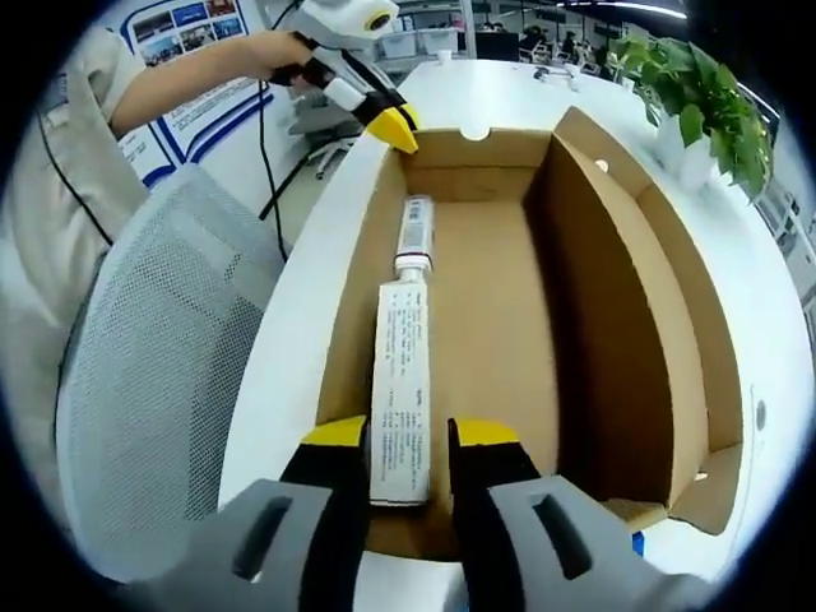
The open cardboard box at 510,319 is where the soft tube needs to go. Does it have to move closer to the camera or farther from the camera?
Answer: farther
Is the soft tube thinner than 6 cm across?
Answer: yes
